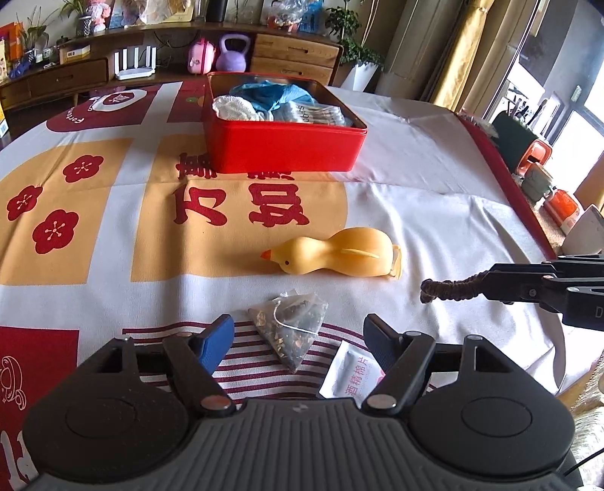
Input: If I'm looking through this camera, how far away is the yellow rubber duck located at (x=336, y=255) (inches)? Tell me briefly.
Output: I'd estimate 9 in.
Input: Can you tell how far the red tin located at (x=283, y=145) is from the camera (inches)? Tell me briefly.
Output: I'd estimate 11 in.
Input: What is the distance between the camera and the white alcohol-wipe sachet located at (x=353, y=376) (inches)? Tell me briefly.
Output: About 7 in from the camera.
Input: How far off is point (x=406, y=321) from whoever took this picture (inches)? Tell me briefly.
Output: I'd say 9 in.
